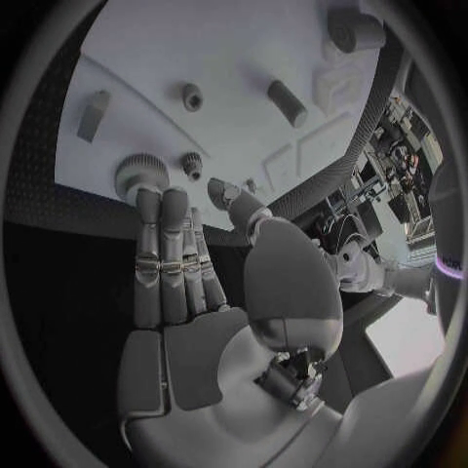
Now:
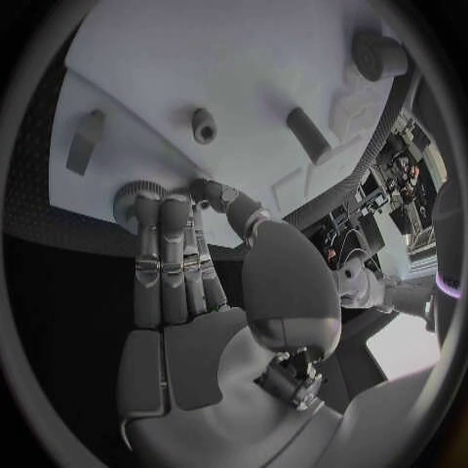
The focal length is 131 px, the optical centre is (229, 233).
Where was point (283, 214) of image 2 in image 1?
[277, 194]
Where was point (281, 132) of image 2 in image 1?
[264, 104]
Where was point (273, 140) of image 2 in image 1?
[257, 113]
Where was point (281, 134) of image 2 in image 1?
[264, 106]
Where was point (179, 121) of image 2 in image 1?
[172, 96]
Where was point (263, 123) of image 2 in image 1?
[246, 96]
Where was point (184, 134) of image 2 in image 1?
[176, 105]
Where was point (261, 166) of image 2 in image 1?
[249, 138]
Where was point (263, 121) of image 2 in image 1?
[246, 94]
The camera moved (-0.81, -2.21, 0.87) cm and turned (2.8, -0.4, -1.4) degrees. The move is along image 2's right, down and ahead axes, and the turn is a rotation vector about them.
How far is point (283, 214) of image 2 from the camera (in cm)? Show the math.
Same point in image 1: (277, 194)
Lens distortion: too large to triangulate
Depth by eye ≈ 30.3 cm
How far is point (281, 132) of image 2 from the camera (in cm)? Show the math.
Same point in image 1: (264, 104)
Lens distortion: too large to triangulate
Depth by eye ≈ 9.2 cm
